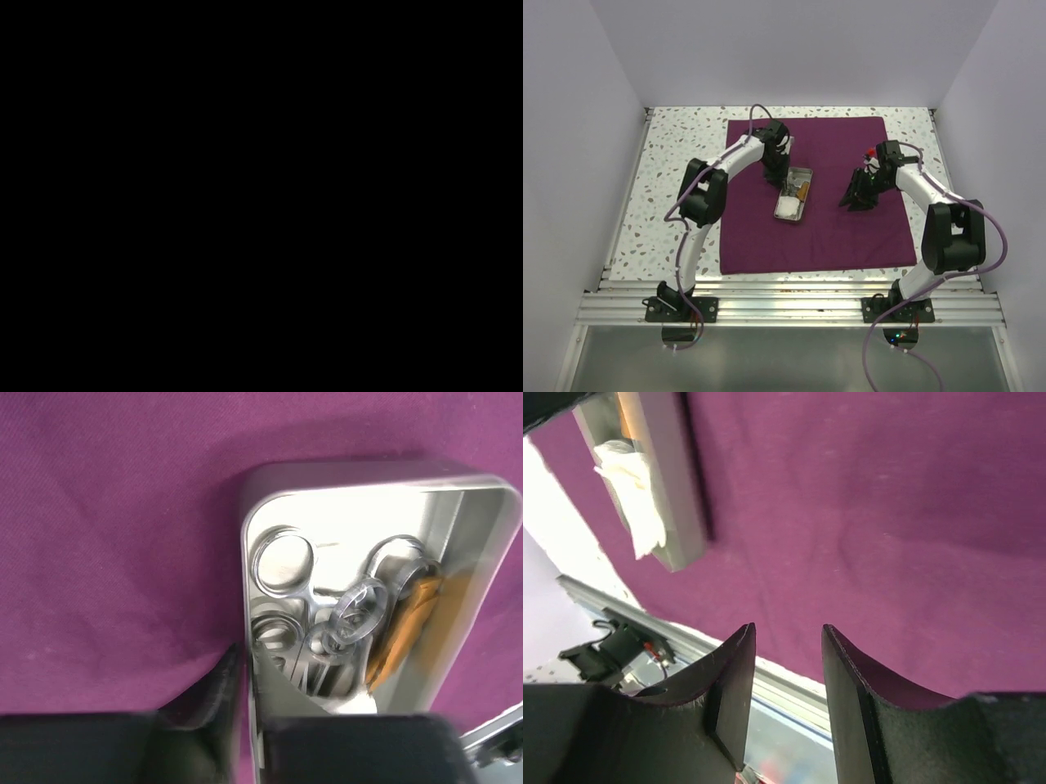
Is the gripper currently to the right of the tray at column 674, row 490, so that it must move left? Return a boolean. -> true
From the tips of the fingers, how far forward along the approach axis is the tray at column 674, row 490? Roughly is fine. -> 0.11 metres forward.
